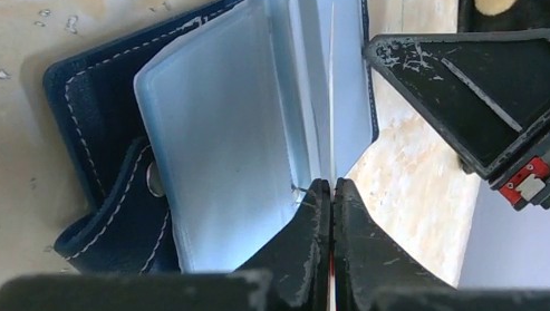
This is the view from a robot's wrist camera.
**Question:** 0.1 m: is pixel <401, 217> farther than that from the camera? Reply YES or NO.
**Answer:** YES.

